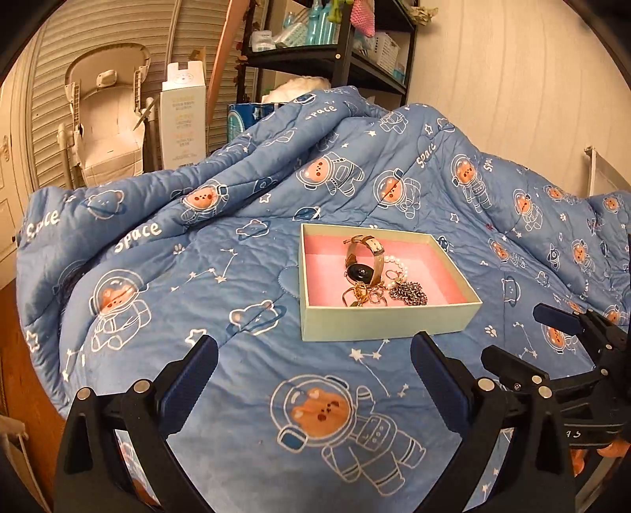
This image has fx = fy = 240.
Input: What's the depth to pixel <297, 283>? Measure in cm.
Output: 29.1
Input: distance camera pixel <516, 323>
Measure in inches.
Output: 10.5
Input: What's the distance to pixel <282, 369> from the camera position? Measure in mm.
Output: 192
